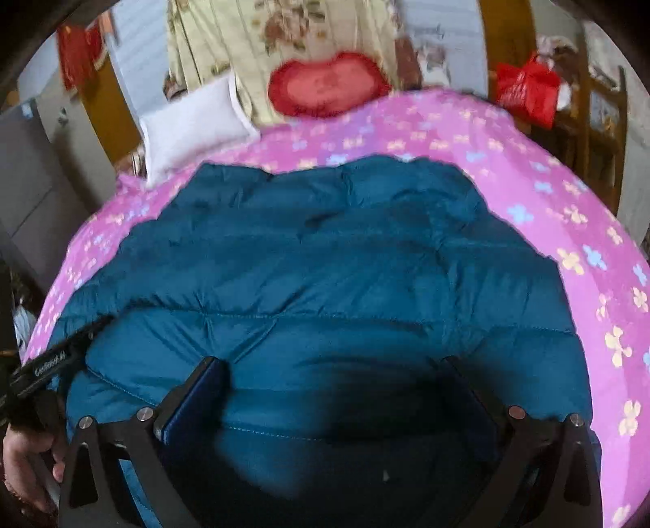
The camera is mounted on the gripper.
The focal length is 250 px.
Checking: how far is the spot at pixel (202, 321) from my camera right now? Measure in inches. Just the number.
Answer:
5
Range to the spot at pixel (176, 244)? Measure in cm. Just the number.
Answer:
16
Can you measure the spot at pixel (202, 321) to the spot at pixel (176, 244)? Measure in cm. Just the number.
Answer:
8
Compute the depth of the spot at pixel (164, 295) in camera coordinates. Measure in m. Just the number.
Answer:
0.13
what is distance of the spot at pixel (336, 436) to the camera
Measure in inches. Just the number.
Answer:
4
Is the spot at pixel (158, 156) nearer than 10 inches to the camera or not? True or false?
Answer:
False.
